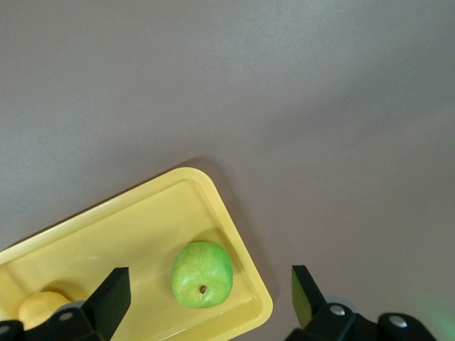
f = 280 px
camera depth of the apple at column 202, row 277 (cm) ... 32.2
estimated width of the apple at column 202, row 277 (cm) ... 7.3
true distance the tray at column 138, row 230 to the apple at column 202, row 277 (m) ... 0.113
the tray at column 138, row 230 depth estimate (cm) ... 37.1
